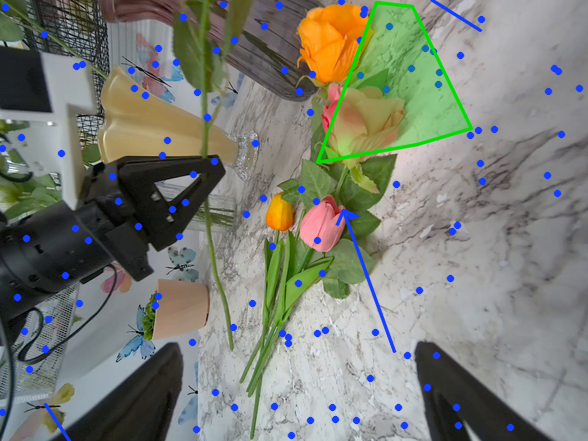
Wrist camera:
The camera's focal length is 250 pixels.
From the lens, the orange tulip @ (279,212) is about 30 cm away.
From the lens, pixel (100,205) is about 16 cm away.
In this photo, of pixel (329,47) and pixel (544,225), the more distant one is pixel (329,47).
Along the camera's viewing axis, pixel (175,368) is 9 cm out.
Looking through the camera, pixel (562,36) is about 12 cm away.
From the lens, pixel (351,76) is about 23 cm away.
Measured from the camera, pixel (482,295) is 14 cm away.
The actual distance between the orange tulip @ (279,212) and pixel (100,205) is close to 18 cm.
